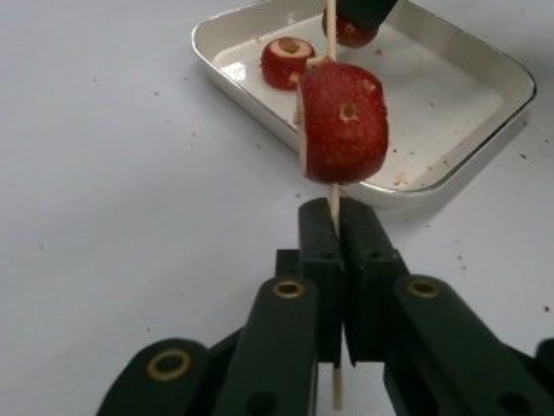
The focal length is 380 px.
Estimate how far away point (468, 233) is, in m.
0.16
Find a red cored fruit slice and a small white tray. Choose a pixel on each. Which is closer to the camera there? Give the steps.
Red cored fruit slice: pixel (288, 51), depth ≈ 19.7 cm
Small white tray: pixel (459, 89), depth ≈ 22.2 cm
Depths: 19.7 < 22.2
Answer: red cored fruit slice
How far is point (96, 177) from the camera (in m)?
0.15
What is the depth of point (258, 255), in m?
0.14
